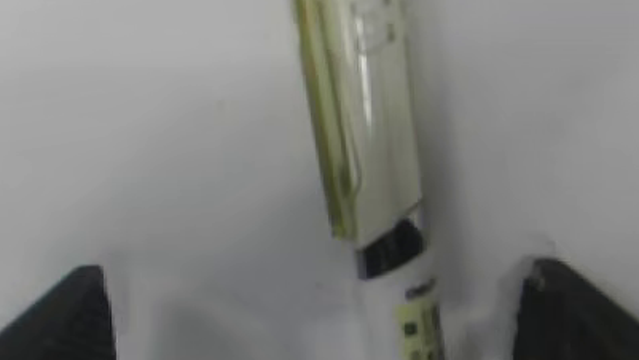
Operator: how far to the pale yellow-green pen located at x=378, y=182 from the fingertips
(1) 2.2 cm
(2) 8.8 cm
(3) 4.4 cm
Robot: 1
